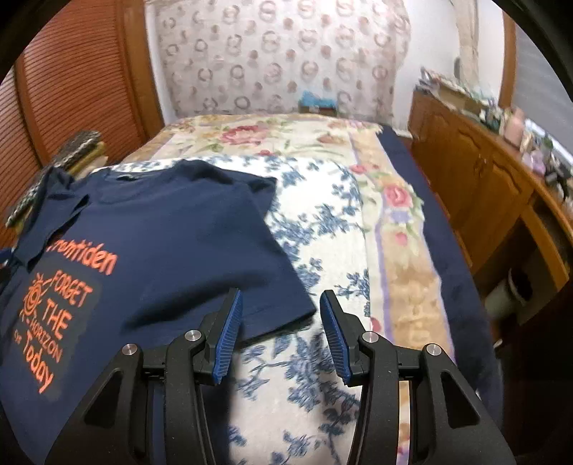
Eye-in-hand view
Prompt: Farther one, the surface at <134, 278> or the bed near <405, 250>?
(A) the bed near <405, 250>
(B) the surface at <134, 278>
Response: A

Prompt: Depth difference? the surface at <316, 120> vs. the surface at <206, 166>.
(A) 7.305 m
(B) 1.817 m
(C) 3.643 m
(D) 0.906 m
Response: D

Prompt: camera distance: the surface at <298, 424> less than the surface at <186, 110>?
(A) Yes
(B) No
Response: A

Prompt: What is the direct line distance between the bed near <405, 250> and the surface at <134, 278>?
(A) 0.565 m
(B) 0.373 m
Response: A

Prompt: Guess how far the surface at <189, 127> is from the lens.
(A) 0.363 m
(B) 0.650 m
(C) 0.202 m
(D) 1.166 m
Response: D

